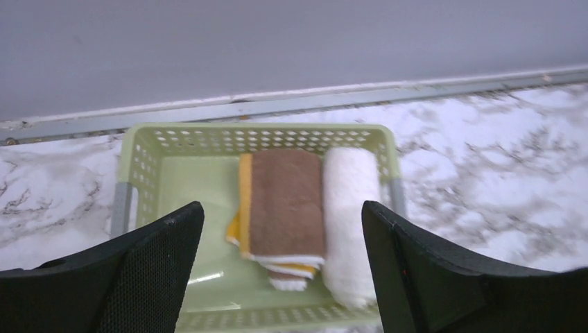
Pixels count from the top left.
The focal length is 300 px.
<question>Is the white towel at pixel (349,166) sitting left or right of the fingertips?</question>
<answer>right</answer>
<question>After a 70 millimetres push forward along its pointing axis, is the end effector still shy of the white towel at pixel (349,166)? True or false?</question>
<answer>true</answer>
